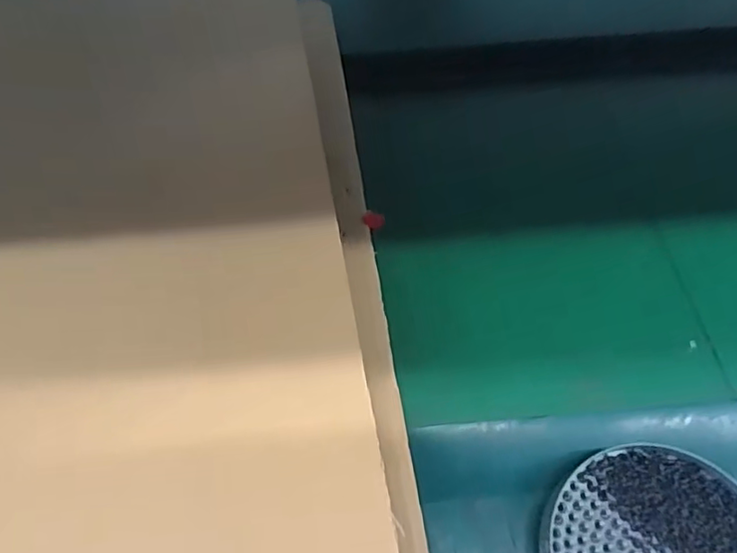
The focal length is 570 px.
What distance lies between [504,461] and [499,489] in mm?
16

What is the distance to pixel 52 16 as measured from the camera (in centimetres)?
41.3

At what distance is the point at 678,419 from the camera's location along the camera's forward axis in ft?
1.097

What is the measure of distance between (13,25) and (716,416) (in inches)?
20.99

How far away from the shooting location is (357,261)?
39.3 cm

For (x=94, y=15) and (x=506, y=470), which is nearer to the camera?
(x=506, y=470)

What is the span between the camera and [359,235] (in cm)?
40.8

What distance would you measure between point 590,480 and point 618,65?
51.8 centimetres

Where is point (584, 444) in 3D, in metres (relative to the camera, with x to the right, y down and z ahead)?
(0.121, 0.096, 0.327)

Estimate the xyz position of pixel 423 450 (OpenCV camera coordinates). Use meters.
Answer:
(0.030, 0.100, 0.326)

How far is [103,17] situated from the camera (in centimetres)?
42.4

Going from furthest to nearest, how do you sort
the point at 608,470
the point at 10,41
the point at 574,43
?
1. the point at 574,43
2. the point at 10,41
3. the point at 608,470

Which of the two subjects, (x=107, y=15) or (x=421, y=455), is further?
(x=107, y=15)

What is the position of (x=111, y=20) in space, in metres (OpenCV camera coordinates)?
(-0.196, -0.194, 0.425)

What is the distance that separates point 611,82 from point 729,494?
50.2cm

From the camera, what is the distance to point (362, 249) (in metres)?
0.401

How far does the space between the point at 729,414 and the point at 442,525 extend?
0.183m

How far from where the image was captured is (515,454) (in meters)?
0.327

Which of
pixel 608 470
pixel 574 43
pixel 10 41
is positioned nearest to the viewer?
pixel 608 470

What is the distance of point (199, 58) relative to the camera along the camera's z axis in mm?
450

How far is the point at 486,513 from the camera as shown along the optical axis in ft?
1.021

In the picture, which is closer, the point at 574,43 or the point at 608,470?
the point at 608,470

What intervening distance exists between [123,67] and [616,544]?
45.1 cm
